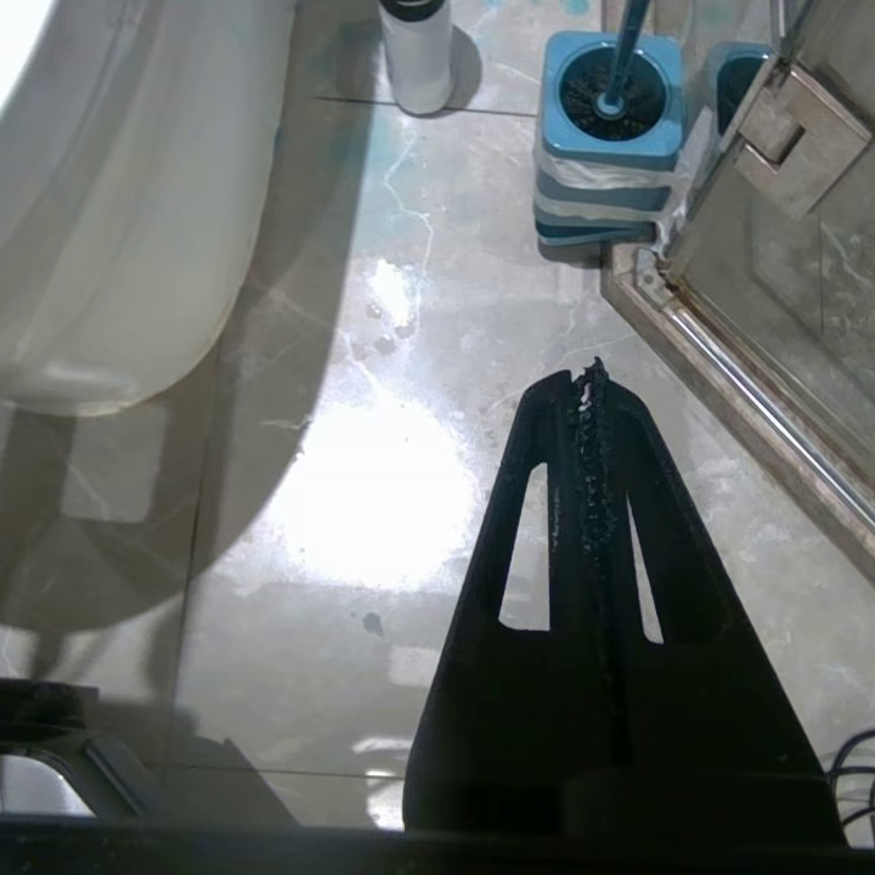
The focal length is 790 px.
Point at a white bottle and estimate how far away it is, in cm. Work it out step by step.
Location: (410, 56)
Opposite edges: (386, 57), (451, 55)
Apparent size = sqrt((451 - 386)^2 + (57 - 55)^2) = 65 px
Actual size ≈ 5.4 cm
Distance = focal length * actual size / apparent size = 790 * 5.4 / 65 = 65.6 cm
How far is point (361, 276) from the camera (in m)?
0.701
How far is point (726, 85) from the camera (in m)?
0.460
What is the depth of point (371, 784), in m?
0.615
